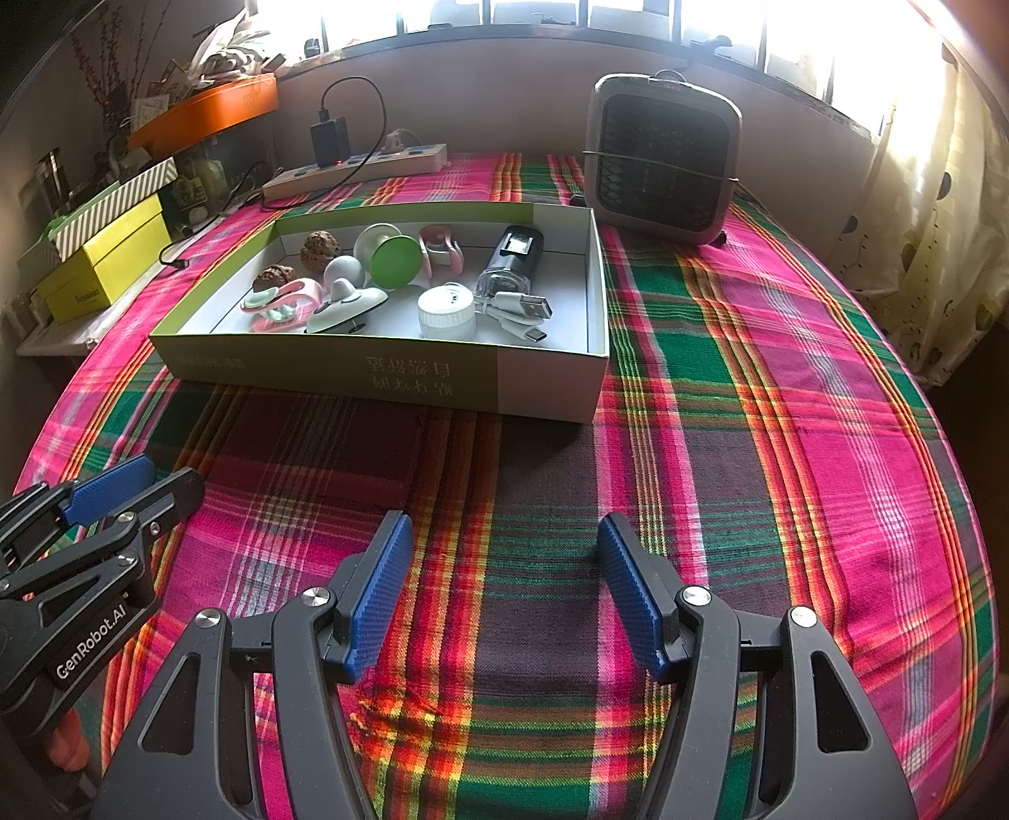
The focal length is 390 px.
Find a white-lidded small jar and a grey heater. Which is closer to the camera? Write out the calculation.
White-lidded small jar: at (446, 311), depth ≈ 16.7 cm
Grey heater: at (663, 137), depth ≈ 20.0 cm
Compare the depths: 16.7 < 20.0
Answer: white-lidded small jar
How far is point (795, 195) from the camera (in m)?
0.423
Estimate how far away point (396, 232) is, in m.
0.213
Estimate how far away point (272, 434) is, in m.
0.151
